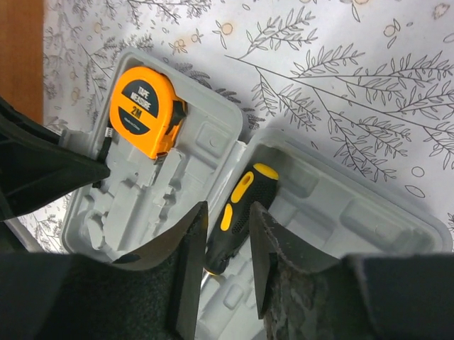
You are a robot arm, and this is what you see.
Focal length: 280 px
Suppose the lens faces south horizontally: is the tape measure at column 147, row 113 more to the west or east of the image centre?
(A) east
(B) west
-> A
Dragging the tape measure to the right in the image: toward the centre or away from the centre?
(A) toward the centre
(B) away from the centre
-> A
